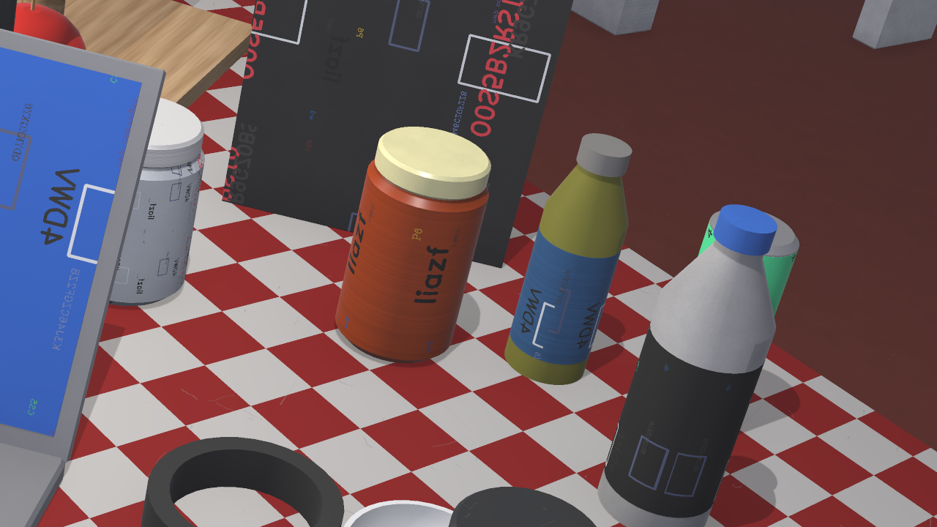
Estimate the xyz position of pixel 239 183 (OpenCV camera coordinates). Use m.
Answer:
(-0.153, -0.053, 1.159)

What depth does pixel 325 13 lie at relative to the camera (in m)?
1.10

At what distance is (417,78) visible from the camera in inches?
43.83

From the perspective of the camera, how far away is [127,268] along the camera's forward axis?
100.7cm

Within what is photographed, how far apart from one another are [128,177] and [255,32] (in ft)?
0.88

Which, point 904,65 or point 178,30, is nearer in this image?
point 178,30

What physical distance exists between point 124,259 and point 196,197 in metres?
0.06

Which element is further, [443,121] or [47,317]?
[443,121]

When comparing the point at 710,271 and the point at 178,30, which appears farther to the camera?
the point at 178,30

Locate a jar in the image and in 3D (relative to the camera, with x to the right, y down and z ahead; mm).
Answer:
(413, 244), at (-32, -11, 994)

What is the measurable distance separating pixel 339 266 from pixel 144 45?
1.005ft

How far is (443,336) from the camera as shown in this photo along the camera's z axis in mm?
1039

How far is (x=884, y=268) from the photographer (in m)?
2.83

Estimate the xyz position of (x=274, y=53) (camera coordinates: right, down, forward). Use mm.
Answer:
(-125, -134, 1114)

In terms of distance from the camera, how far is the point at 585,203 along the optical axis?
1005 mm

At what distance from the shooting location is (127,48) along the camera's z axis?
131.1cm

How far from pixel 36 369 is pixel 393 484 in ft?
0.65

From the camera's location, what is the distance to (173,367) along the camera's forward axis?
981mm
